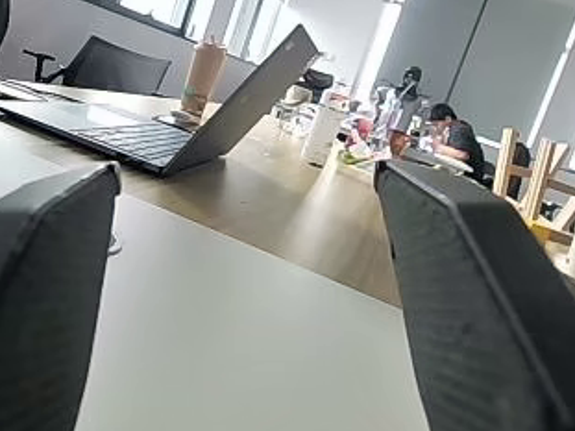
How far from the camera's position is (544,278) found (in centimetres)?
6.7

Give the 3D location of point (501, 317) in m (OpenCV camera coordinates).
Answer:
(0.023, 0.011, 0.064)

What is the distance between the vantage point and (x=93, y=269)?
9.0 centimetres

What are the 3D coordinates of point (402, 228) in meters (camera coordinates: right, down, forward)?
(0.018, 0.002, 0.092)

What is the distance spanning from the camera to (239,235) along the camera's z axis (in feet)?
1.905

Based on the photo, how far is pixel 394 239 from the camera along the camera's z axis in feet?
0.323

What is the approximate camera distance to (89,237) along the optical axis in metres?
0.086

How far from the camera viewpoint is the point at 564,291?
0.218 feet

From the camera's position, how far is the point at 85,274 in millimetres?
86

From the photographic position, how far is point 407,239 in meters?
0.090

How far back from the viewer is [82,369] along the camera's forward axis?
0.283 ft

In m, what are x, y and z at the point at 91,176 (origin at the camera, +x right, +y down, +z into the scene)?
(-0.032, -0.006, 0.088)
